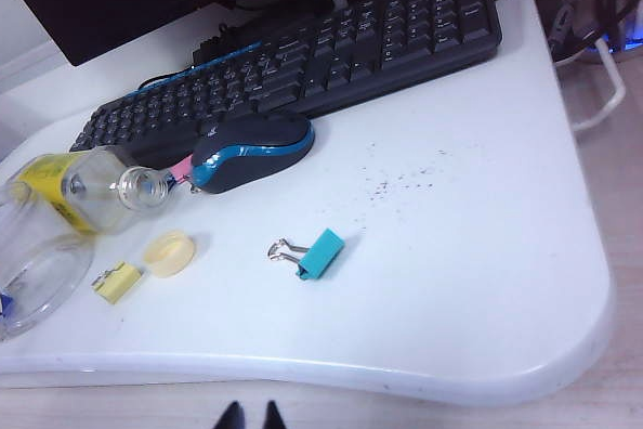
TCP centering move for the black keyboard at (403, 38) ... 3.0 inches to the right, 0.1 inches up.
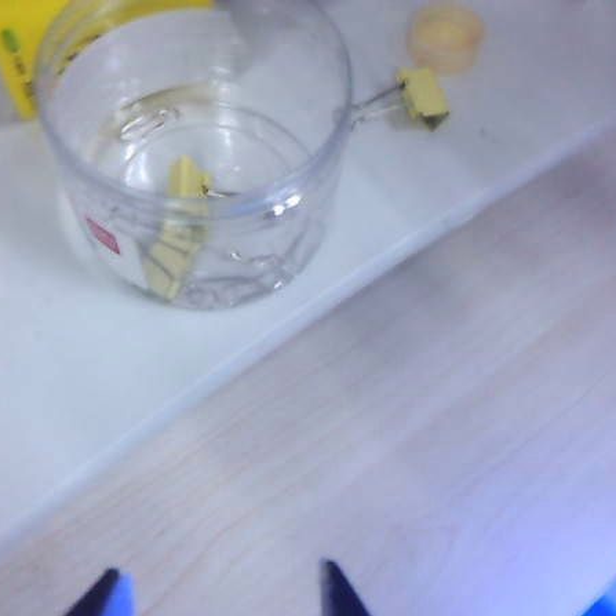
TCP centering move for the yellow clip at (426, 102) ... 2.6 inches to the right, 1.4 inches up.
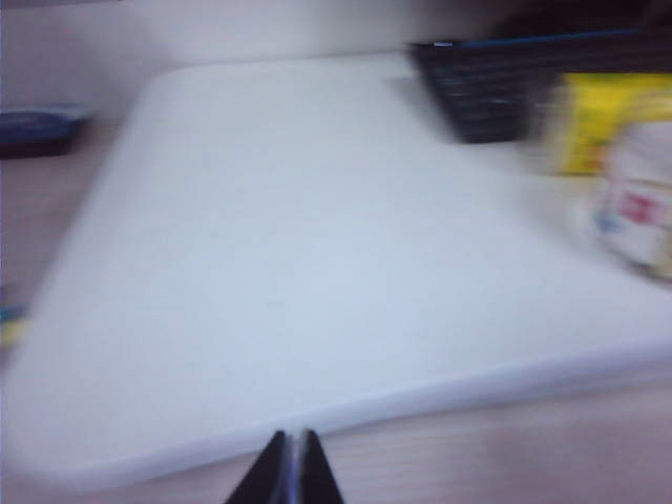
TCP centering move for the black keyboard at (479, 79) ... 4.5 inches to the right, 0.6 inches up.
